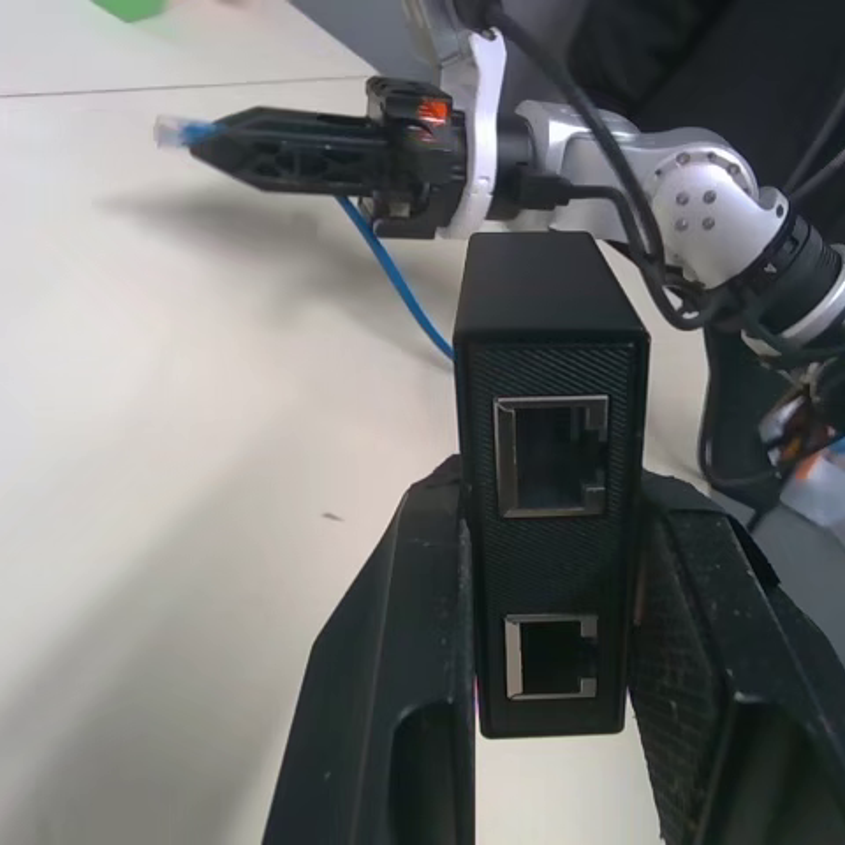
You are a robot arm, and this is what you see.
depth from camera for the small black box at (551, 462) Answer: 7.9 centimetres
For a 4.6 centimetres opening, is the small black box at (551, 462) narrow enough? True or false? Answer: true
